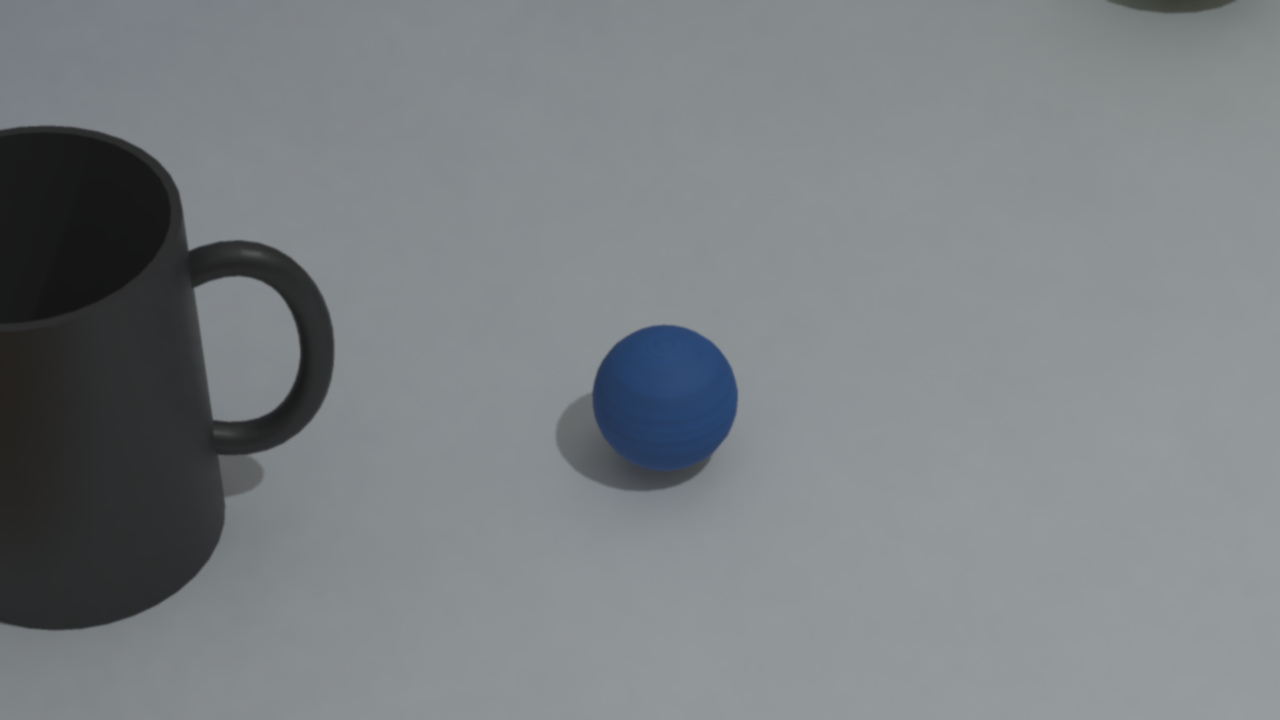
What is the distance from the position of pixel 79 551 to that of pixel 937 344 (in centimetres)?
27.3

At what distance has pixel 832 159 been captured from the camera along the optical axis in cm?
100.6

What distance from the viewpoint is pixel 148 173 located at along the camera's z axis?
0.830 m

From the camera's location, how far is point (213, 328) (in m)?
0.947

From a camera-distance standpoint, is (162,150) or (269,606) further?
(162,150)

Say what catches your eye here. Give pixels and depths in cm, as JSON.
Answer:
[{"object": "mug", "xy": [118, 380], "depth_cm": 80.2}]

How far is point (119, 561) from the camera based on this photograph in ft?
2.763

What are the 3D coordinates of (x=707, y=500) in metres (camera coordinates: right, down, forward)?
(0.020, 0.041, 0.890)

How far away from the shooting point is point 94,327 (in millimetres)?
786

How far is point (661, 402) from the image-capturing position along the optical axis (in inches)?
34.24

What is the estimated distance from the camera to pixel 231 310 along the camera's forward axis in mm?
954

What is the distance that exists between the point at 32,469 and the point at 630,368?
174mm

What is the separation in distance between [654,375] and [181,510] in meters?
0.139

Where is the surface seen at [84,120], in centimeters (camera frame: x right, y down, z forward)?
(-18.8, -8.1, 102.6)

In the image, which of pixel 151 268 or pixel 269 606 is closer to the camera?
pixel 151 268

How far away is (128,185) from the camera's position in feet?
2.762

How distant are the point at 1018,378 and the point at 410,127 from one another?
0.230 m

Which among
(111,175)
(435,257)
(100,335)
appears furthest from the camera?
(435,257)
